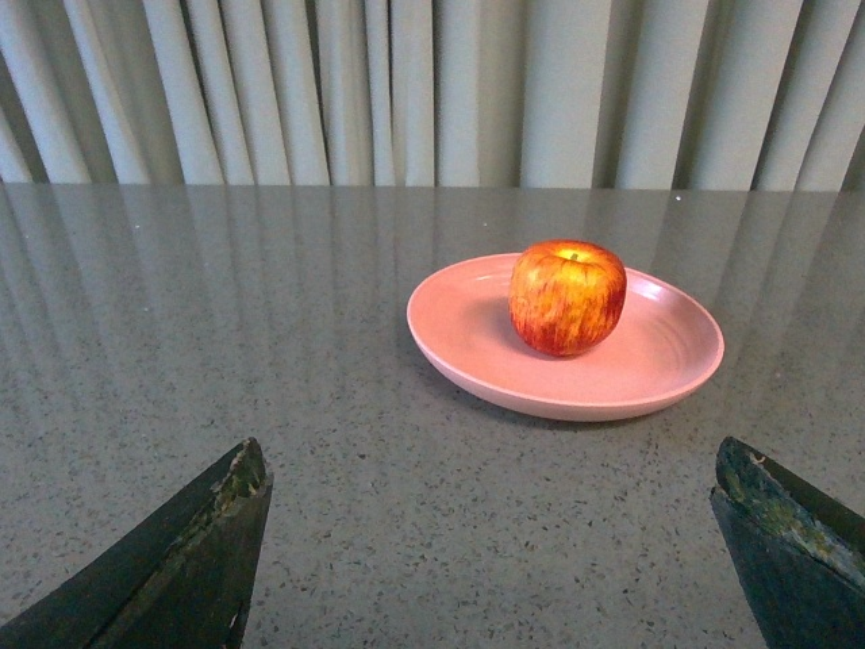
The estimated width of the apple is six centimetres.
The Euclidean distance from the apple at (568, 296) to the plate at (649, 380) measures seven centimetres.
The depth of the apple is thirty centimetres.
